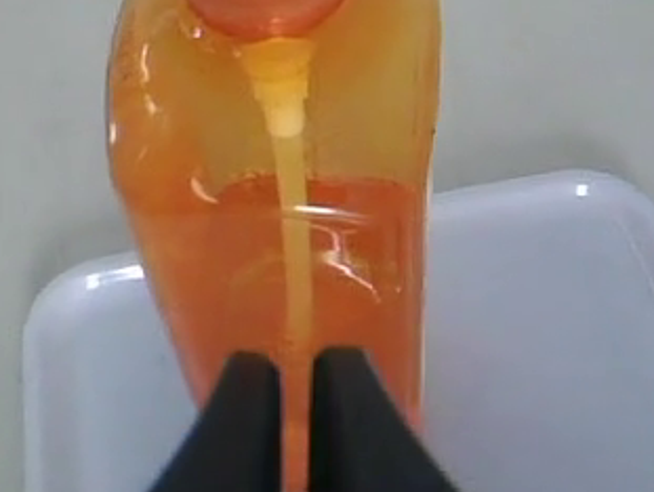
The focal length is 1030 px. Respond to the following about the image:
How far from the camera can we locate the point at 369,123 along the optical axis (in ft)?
0.713

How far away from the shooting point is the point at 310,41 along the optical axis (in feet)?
0.687

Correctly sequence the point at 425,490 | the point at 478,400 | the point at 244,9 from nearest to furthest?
the point at 425,490 → the point at 244,9 → the point at 478,400

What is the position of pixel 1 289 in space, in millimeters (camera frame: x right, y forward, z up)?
(-136, 432, -18)

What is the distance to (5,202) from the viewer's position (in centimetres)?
45.5

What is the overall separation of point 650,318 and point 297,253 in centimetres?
22.5

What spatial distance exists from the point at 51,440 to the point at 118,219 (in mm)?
100

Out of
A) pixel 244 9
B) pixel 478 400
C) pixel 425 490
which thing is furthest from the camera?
pixel 478 400

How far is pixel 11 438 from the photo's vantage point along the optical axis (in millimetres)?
399

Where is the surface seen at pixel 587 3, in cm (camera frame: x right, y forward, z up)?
(12.8, 50.6, 12.0)

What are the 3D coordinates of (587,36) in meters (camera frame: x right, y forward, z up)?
(0.125, 0.494, 0.100)

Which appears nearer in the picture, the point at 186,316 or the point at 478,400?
the point at 186,316

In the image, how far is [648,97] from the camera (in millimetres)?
473

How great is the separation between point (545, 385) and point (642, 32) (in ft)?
0.630

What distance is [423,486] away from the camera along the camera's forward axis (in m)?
0.089

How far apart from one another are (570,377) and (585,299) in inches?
1.35

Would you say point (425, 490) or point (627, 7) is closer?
point (425, 490)

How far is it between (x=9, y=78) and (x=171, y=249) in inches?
11.53

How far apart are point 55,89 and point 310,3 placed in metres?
0.311

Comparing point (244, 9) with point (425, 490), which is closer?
point (425, 490)

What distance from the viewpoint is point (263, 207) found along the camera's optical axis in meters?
0.228

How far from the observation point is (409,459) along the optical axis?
0.093 metres

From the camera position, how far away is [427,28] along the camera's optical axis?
0.226 meters
